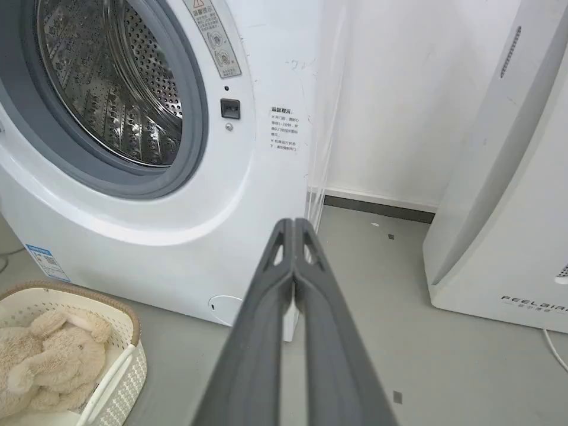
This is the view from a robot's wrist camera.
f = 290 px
The direct distance between the beige plush toy @ (26, 365) and the cream basket @ (118, 331) works out to 0.136m.
Relative to the camera, pixel (68, 276) sits at a depth of 0.665m.
Of pixel (439, 274) and pixel (42, 182), the camera is farther from pixel (439, 274).
Seen from the camera, the beige plush toy @ (26, 365) lies at a depth of 0.444m.
